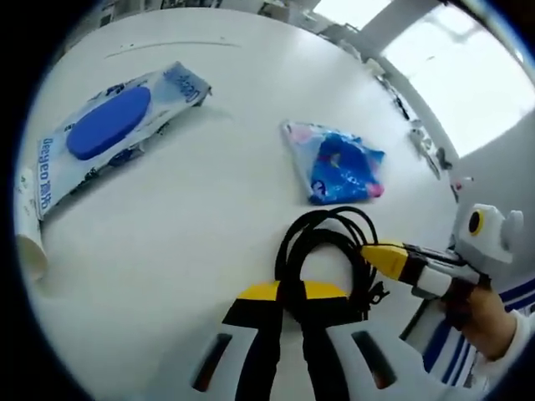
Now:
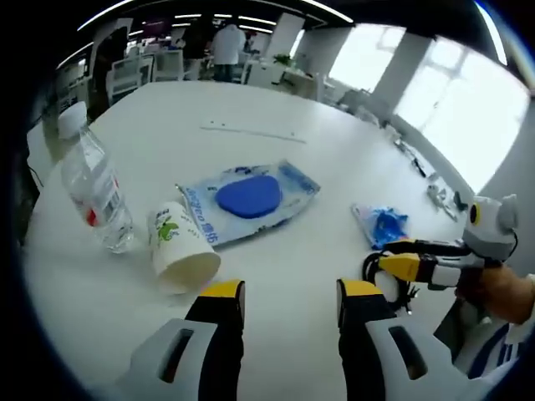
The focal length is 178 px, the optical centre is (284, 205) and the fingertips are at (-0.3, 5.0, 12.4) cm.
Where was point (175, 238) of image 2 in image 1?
out of view
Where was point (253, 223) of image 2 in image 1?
[88, 165]
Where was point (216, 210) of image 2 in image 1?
[62, 157]
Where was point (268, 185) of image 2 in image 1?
[134, 100]
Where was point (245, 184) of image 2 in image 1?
[106, 107]
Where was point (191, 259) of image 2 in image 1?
out of view
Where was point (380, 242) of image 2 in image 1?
[330, 191]
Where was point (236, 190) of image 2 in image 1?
[93, 119]
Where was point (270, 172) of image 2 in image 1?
[148, 82]
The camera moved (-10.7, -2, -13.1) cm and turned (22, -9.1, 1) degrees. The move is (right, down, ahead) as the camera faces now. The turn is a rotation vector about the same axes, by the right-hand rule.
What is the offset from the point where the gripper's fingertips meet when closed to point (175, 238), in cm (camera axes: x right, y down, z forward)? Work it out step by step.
Same point in image 1: out of view, so can't triangulate
Depth ≈ 13.2 cm
Right of the camera ≈ -9.6 cm
Down from the camera ≈ 2.8 cm
From the fingertips = (right, down, depth) - fingertips = (-9.6, 2.8, 13.2) - (-0.3, 5.0, 12.4) = (-9.3, -2.2, 0.8) cm
Would closing now pinch that exact spot? no
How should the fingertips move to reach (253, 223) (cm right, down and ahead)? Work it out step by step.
Same point in image 1: (88, 165)
Lens distortion: too large to triangulate
Depth ≈ 23.5 cm
Right of the camera = (x - centre x) · depth / focal length = (253 - 284) · 23.5 / 178 = -4.1 cm
Down from the camera = (y - centre y) · depth / focal length = (223 - 205) · 23.5 / 178 = 2.4 cm
From the fingertips = (right, down, depth) - fingertips = (-4.1, 2.4, 23.5) - (-0.3, 5.0, 12.4) = (-3.8, -2.6, 11.1) cm
Would closing now pinch that exact spot? no
